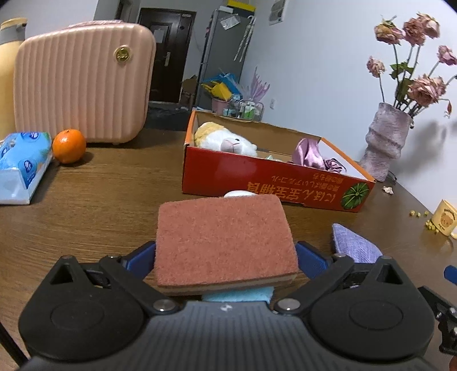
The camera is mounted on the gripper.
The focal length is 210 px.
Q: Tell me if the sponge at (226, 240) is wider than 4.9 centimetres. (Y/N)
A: Y
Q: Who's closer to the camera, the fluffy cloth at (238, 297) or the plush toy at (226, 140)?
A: The fluffy cloth is closer to the camera.
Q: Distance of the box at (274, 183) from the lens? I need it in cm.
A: 29.3 centimetres or so.
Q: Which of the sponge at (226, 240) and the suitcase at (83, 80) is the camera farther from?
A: The more distant is the suitcase.
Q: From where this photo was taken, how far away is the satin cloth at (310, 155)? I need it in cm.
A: It's about 31.5 centimetres away.
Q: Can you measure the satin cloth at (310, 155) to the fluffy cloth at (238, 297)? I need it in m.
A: Approximately 0.251 metres.
